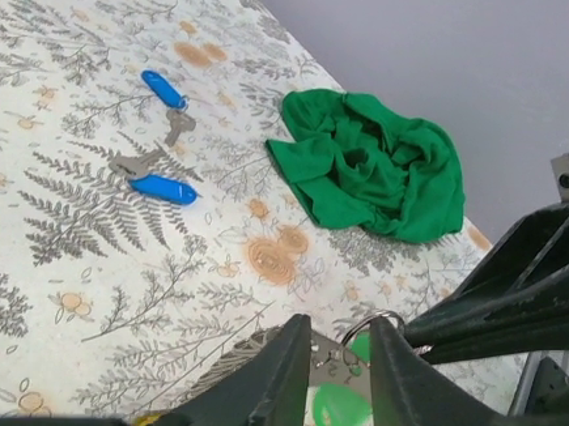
Prompt: The blue-tagged key at (153, 79) — depth in millimetres?
Response: 443

Prompt: From the tips of the fingers, how far is it to the cloth at (377, 170) in millimetres?
Response: 386

